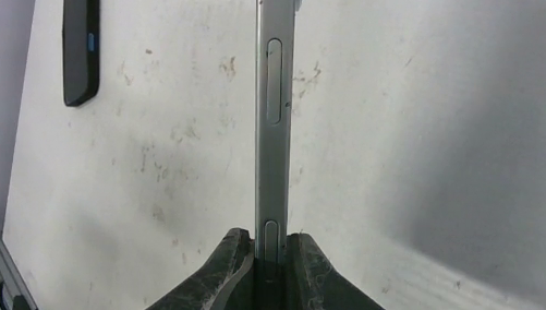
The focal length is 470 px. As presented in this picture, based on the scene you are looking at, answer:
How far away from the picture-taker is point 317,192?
0.251m

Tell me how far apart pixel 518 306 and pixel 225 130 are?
20.5 cm

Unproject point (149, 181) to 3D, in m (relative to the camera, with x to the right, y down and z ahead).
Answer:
(-0.102, 0.022, 0.393)

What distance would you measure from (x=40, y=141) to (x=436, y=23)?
1.869 ft

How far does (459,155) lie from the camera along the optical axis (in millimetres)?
194

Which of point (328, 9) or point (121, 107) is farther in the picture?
point (121, 107)

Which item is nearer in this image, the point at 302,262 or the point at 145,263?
the point at 302,262

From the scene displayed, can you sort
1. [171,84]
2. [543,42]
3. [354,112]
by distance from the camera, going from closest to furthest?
[543,42], [354,112], [171,84]

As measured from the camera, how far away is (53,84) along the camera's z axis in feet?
1.983

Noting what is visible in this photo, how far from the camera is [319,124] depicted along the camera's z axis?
25.4 cm

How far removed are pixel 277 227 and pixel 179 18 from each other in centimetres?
29.9

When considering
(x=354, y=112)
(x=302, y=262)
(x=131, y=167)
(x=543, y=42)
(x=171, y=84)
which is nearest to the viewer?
(x=302, y=262)

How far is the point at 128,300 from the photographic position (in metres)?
0.406

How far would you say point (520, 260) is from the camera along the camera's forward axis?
172 mm

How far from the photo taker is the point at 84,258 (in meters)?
0.486

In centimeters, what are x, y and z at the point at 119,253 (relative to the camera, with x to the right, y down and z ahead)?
(-13.9, 9.0, 42.5)

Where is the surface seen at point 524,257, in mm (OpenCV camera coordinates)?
(93, 38, 171)

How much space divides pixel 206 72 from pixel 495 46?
8.07 inches

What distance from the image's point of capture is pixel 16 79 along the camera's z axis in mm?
744

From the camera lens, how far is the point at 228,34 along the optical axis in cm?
32.6

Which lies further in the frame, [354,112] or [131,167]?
[131,167]

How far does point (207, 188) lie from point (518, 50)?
0.698 feet

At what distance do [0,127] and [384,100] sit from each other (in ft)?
2.327
